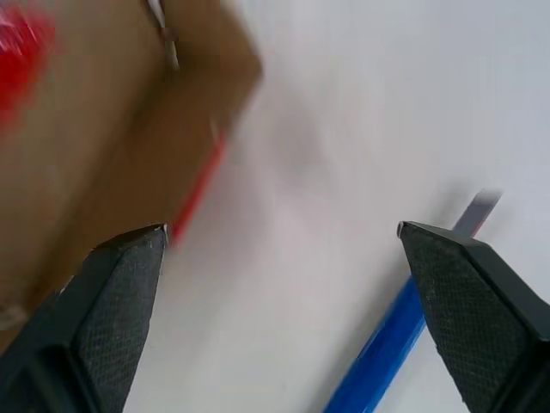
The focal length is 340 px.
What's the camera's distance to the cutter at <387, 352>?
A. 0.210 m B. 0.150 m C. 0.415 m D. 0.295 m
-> B
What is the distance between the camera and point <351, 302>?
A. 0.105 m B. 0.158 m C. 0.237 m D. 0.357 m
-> B
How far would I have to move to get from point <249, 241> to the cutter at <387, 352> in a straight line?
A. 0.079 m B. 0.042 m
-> A
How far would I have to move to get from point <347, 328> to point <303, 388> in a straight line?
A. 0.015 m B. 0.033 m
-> B
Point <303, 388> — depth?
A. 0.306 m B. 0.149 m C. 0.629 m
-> B
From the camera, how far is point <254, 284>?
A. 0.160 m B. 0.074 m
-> A
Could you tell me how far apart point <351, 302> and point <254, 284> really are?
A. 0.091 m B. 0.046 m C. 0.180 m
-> B
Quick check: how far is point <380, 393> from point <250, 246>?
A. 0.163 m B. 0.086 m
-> B
